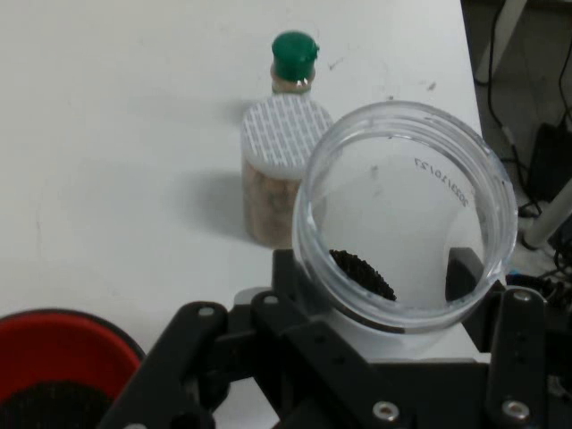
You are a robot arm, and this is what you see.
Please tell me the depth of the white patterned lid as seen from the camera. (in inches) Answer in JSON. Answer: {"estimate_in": 14.3}
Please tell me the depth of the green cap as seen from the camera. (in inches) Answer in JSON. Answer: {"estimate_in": 16.9}
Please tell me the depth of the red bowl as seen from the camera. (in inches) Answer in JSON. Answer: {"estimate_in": 14.0}
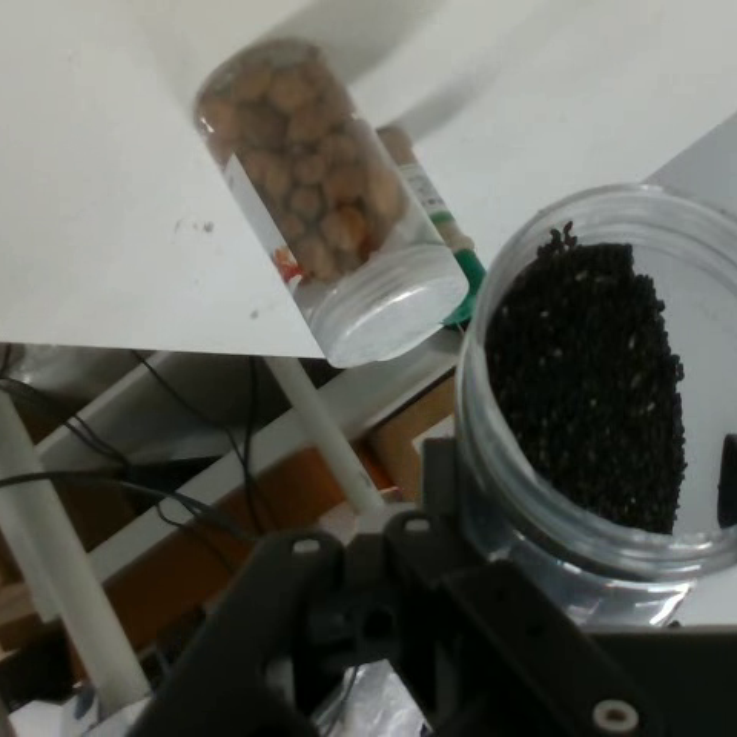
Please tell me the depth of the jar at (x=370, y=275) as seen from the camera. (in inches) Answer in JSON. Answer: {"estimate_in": 13.6}
